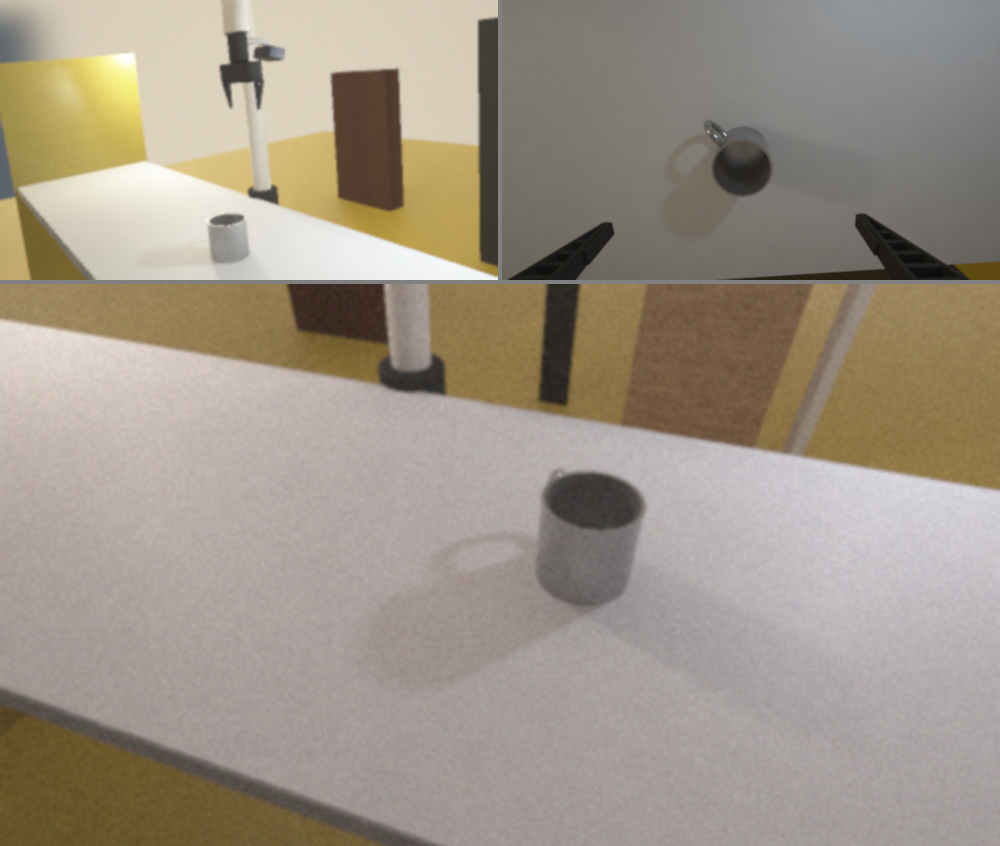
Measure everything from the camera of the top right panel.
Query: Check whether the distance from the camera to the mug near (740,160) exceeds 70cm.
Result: No.
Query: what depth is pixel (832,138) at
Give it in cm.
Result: The camera is 40.3cm from pixel (832,138).
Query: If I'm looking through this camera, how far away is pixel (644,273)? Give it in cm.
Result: It's roughly 47.0cm from the lens.
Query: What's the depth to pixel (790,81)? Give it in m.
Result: The camera is 0.379m from pixel (790,81).
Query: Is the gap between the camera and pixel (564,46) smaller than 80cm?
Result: Yes.
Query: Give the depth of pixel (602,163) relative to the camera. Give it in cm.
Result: I'd estimate 41.1cm.
